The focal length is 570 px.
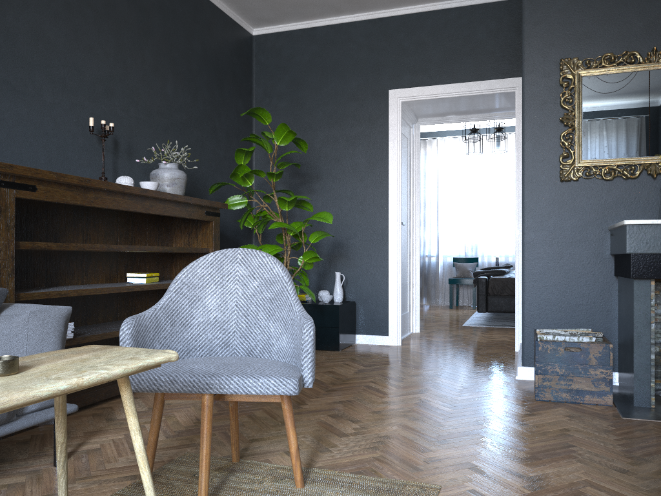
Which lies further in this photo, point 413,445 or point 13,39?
point 13,39

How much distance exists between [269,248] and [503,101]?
2719 mm

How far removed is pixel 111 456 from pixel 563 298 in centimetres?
275

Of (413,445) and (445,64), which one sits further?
(445,64)

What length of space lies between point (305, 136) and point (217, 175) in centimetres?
97

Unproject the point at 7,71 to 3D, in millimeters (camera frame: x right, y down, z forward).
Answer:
(-1665, -957, 2950)

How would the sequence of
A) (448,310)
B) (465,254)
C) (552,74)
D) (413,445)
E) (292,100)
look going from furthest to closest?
(465,254) > (448,310) > (292,100) > (552,74) > (413,445)

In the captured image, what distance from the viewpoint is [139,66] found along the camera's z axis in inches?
155

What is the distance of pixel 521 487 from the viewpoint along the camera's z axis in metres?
1.93

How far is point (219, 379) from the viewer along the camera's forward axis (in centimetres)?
177

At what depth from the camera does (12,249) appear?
2481 mm

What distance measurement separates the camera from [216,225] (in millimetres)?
4104

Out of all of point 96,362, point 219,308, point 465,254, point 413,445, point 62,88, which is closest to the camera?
point 96,362

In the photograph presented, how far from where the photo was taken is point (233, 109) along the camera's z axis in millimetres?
5210

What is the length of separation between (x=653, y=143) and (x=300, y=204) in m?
2.42

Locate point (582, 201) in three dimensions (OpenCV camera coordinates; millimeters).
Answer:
(1574, -349, 3573)

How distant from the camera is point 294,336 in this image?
1985 millimetres

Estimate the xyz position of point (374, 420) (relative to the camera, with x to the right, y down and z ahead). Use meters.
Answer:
(0.21, 0.78, 2.72)

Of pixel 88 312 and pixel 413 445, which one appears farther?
pixel 88 312

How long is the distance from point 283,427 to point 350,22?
3.97m

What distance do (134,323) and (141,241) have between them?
2.12 meters

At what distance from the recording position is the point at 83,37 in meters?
3.45

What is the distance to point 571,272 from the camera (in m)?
3.59
